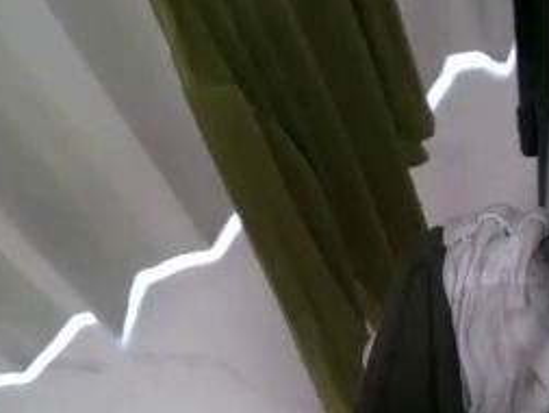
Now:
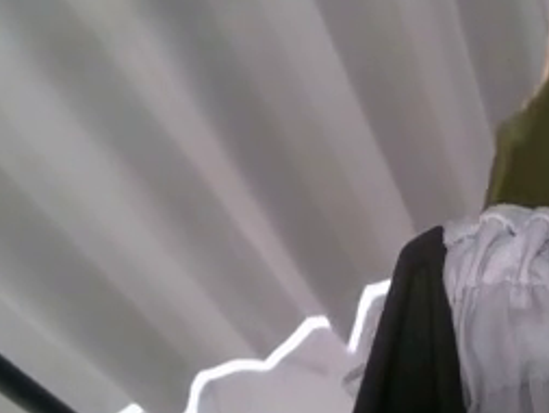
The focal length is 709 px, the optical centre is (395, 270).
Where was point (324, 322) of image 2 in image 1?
[91, 319]
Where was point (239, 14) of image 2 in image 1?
out of view
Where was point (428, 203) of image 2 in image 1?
[187, 165]
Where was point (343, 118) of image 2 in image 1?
[65, 69]
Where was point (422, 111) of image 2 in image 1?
[158, 59]
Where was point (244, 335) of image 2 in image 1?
out of view
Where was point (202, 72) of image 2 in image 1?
out of view
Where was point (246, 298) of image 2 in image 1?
out of view
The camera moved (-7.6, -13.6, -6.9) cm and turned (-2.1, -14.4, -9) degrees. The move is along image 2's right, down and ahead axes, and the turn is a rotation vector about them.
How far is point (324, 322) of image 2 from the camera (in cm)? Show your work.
Same point in image 1: (91, 319)
Lens distortion: small
Corrected for the turn = (91, 319) rotated by (2.1, 14.4, 9) degrees = (283, 259)
Disparity in y = 259 - 322 = -63 px
Pixels from centre = 259 - 270 = -11 px
Depth = (focal length · move down - pixels from centre · move ahead) / disparity = (709 · (-13.6) - (-11) · (-6.9)) / (-63) = (-9642.4 - 75.9) / (-63) = -9718.3 / (-63) = 154.3 cm
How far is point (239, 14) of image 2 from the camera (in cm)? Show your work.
Same point in image 1: out of view, so can't triangulate
Depth by eye ≈ 101.6 cm
